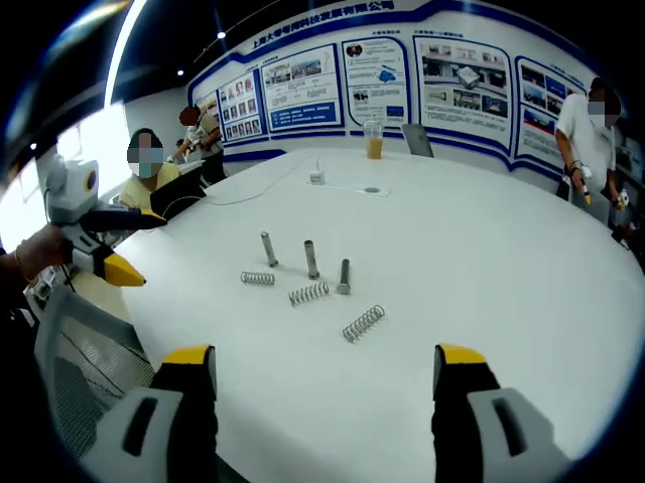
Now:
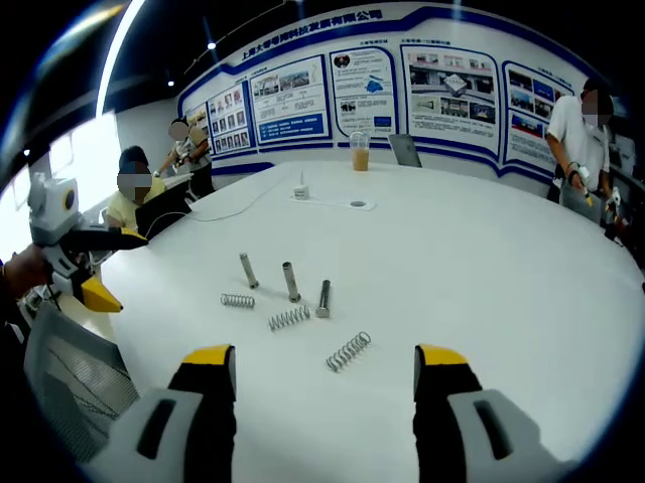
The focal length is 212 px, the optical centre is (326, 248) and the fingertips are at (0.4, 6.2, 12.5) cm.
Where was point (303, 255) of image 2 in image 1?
[322, 235]
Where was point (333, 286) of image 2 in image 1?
[352, 265]
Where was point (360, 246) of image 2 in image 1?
[376, 228]
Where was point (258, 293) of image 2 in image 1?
[278, 271]
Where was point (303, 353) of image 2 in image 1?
[322, 327]
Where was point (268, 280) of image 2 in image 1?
[288, 258]
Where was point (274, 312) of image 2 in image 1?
[294, 288]
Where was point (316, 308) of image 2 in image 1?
[337, 284]
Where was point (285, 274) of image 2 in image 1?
[306, 251]
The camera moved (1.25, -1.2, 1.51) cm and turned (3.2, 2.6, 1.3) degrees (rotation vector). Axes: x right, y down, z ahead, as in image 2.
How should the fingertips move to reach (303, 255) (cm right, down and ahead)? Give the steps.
Match in image 1: (322, 235)
Lens distortion: small
Without the rotation = (322, 235) rotated by (-3.2, -2.6, -1.3) degrees = (312, 247)
Disparity in x = 312 - 303 = 9 px, too small to triangulate
Depth ≈ 37.0 cm
Right of the camera ≈ -3.9 cm
Down from the camera ≈ 1.1 cm
From the fingertips = (right, down, depth) - fingertips = (-3.9, 1.1, 37.0) - (0.4, 6.2, 12.5) = (-4.3, -5.1, 24.5) cm
Would closing now pinch that exact spot? no
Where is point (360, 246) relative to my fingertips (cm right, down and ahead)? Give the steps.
Match in image 1: (376, 228)
Lens distortion: small
Without the rotation = (376, 228) rotated by (-3.2, -2.6, -1.3) degrees = (365, 239)
Disparity in y = 239 - 246 = -7 px, too small to triangulate
Depth ≈ 37.8 cm
Right of the camera = (x - centre x) * depth / focal length = (360 - 326) * 37.8 / 212 = 6.1 cm
Down from the camera = (y - centre y) * depth / focal length = (246 - 248) * 37.8 / 212 = -0.4 cm
From the fingertips = (right, down, depth) - fingertips = (6.1, -0.4, 37.8) - (0.4, 6.2, 12.5) = (5.7, -6.6, 25.3) cm
Would closing now pinch that exact spot? no
